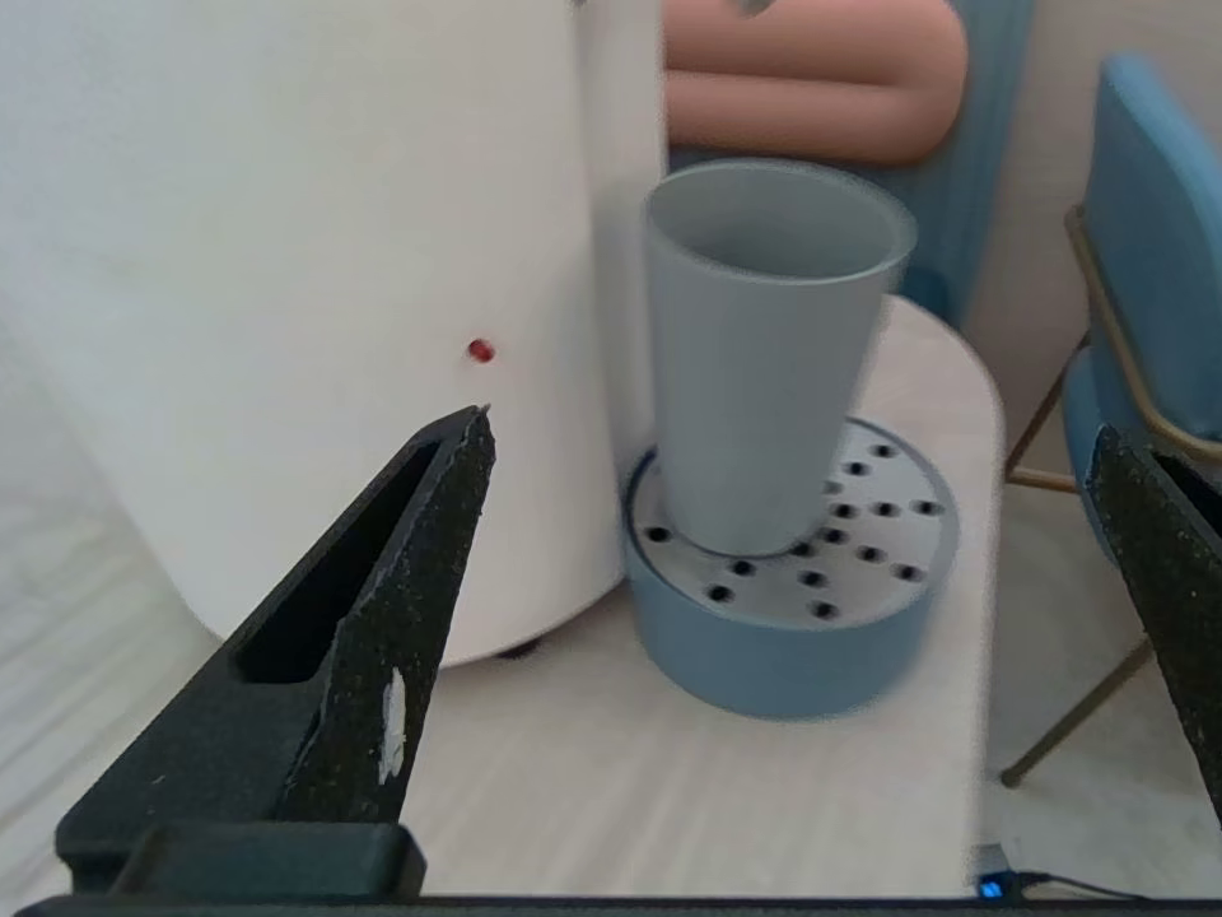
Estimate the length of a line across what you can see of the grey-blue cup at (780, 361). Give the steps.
Physical size: about 13.1 cm
Edge pixels: (780, 161), (780, 552)
Size in the image = 552 - 161 = 391 px
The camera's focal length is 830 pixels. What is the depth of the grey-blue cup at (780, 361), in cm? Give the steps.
Depth = focal length * physical size / size in the image = 830 * 13.1 / 391 = 27.8 cm
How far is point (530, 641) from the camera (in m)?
0.315
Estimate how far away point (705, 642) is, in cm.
28.0
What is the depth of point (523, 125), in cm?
21.1
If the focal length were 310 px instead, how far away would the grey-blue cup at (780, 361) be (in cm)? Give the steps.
Depth = focal length * physical size / size in the image = 310 * 13.1 / 391 = 10.4 cm
